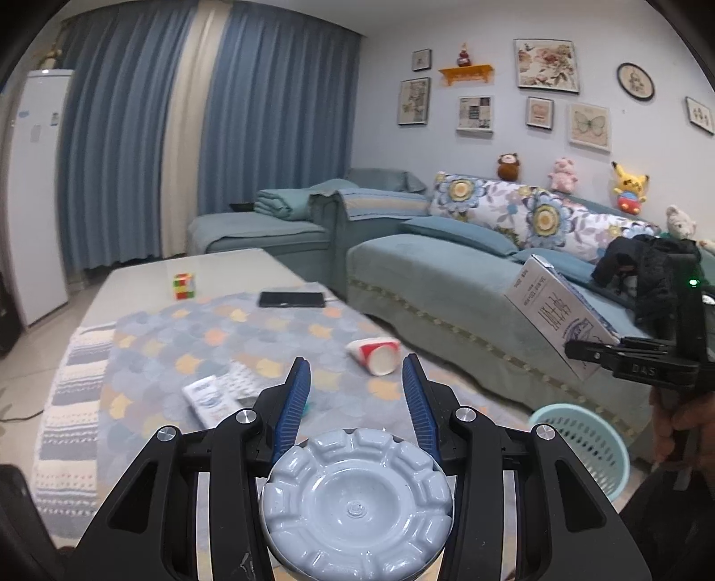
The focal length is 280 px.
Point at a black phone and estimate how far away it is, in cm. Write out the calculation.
Pixel: (269, 299)
Endpoints: (258, 299), (324, 299)
Span in the image = 324 - 258 = 66 px
Real span ≈ 16.2 cm
Depth = focal length × real span / span in the image = 280 × 16.2 / 66 = 68.7 cm
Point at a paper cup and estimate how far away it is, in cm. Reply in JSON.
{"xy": [378, 354], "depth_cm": 44.9}
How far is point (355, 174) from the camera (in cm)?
242.4
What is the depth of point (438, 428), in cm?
7.7
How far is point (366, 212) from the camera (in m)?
1.40
